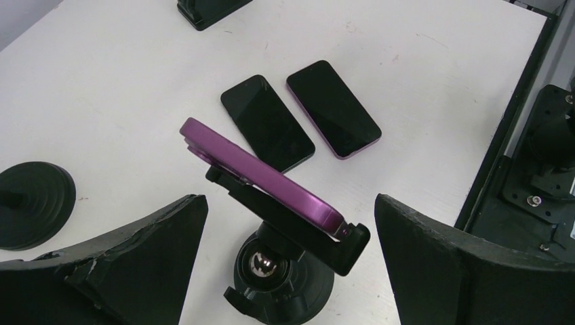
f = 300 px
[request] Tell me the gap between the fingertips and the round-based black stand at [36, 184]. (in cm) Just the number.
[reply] 38.8
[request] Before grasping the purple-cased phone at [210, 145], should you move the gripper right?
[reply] no
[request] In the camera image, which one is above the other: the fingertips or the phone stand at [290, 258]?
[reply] the fingertips
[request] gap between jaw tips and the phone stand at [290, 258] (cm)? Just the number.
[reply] 2.8
